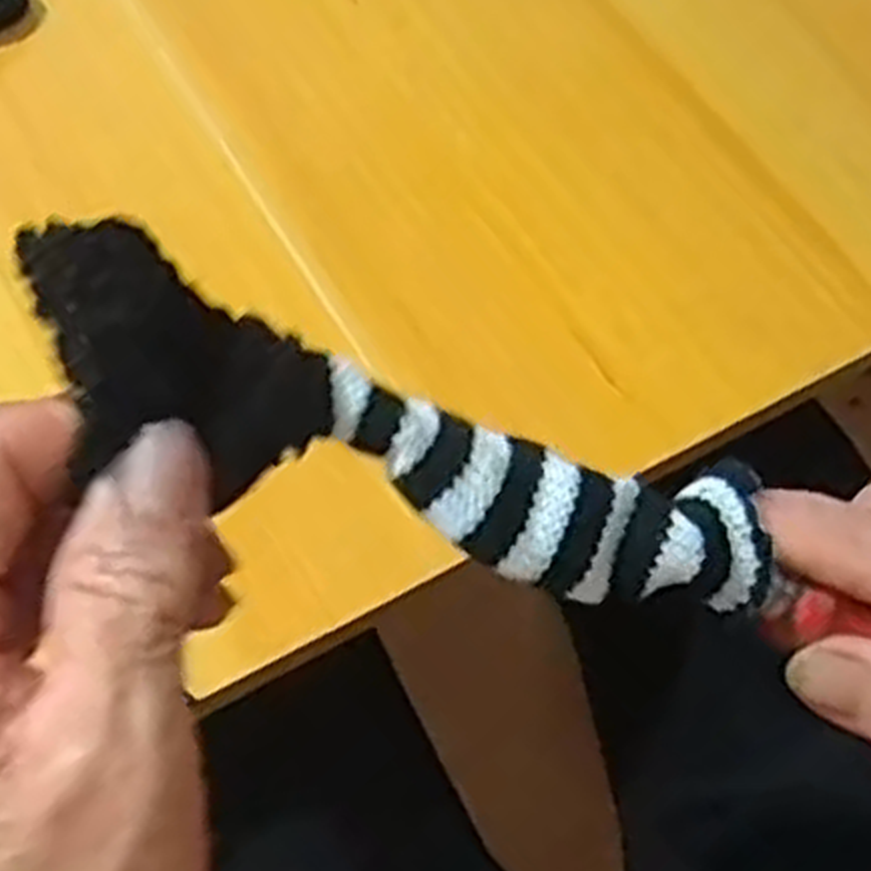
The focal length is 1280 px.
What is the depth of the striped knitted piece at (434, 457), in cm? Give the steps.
Opposite edges: (20, 269), (778, 575)
True size ≈ 15.1 cm
Size in the image = √((778 − 20)² + (575 − 269)²) = 817 px
Depth = focal length × true size ÷ size in the image = 1280 × 15.1 ÷ 817 = 23.7 cm
